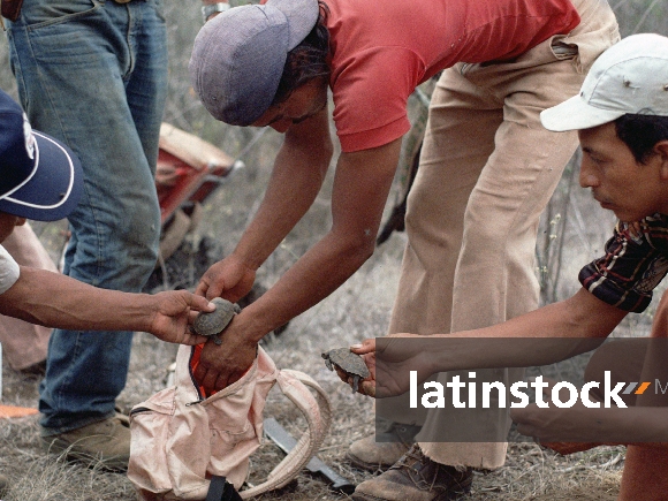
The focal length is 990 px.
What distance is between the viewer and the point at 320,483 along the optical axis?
3166 mm

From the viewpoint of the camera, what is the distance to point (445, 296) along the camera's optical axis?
10.5 feet

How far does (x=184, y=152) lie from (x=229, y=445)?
6.85 ft

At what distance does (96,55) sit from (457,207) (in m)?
1.23

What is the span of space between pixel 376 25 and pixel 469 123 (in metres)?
0.82

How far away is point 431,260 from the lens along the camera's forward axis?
126 inches

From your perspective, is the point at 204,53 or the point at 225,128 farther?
the point at 225,128

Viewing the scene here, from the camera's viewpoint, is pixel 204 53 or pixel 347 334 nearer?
pixel 204 53

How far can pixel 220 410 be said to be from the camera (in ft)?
9.41

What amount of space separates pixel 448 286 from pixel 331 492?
76 cm

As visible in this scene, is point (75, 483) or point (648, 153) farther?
point (75, 483)

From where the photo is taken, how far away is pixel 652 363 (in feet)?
7.53

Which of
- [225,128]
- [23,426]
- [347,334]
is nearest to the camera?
[23,426]

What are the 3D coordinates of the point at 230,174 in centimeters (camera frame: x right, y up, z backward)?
(-51, 38, -490)

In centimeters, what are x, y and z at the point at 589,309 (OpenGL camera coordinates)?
(66, -15, -256)

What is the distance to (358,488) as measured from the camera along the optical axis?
302 cm

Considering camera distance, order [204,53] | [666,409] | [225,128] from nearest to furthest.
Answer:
[666,409] → [204,53] → [225,128]

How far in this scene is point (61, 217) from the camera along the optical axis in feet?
7.48

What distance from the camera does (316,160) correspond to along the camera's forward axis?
9.79ft

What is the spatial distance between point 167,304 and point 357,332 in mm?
2107

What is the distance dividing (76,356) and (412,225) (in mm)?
1160

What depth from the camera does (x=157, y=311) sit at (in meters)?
2.74

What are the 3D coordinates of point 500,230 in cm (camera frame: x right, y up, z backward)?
(47, 6, -281)
